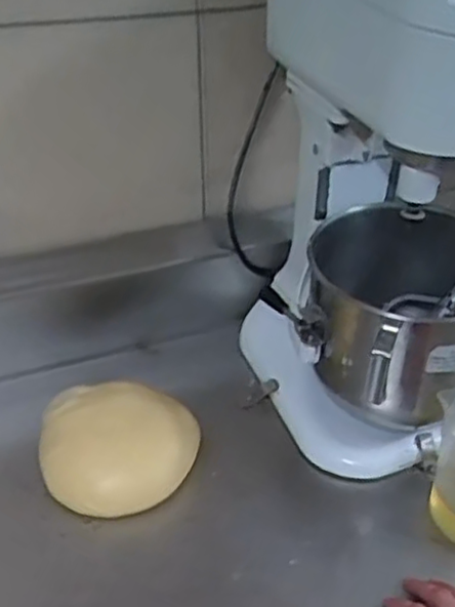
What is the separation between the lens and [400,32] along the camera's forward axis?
0.67 meters

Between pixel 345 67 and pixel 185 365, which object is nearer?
pixel 345 67

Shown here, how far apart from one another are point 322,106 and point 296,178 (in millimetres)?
171

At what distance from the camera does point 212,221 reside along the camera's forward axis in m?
1.07

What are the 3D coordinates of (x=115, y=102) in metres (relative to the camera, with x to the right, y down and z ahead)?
(-0.137, -0.246, 0.951)

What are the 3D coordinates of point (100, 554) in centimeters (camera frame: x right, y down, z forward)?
(-13.7, 27.0, 76.0)

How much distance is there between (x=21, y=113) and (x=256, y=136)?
296mm

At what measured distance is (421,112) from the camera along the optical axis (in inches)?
34.62

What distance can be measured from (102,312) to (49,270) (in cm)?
9.0

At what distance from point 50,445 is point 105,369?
0.685 ft

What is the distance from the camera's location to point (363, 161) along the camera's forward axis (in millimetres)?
885

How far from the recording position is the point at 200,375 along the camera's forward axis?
1.10 meters

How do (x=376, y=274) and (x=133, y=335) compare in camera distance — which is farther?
(x=133, y=335)

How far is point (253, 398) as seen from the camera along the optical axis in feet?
3.16

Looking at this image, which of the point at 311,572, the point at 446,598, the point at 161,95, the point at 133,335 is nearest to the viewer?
the point at 446,598

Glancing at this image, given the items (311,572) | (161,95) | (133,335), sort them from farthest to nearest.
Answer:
1. (133,335)
2. (161,95)
3. (311,572)

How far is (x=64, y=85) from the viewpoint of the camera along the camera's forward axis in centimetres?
94.0

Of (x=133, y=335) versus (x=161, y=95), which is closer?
(x=161, y=95)

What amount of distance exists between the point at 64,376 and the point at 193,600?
419 millimetres

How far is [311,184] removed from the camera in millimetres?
915

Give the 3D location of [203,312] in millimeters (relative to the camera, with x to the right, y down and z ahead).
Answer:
(-35, 15, 1079)

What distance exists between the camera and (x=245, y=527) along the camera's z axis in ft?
2.62

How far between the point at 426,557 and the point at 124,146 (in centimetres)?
64.7
